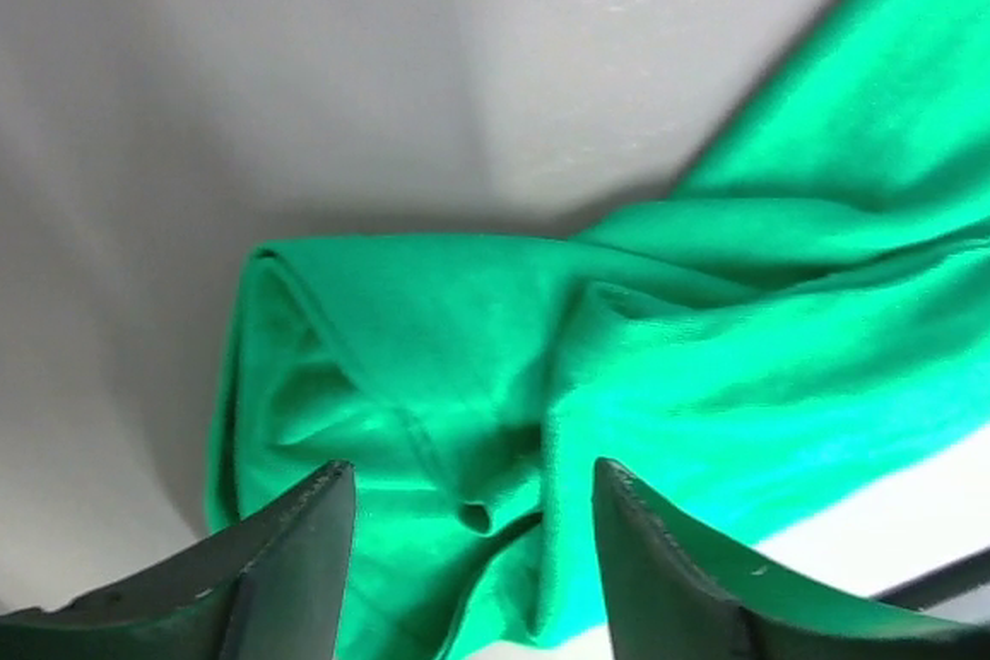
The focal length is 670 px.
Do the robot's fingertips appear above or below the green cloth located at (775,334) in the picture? Below
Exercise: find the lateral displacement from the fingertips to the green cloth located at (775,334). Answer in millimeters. Right by 76 mm
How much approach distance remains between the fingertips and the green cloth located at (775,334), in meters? ~0.037 m
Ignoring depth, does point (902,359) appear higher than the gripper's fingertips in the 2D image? Yes
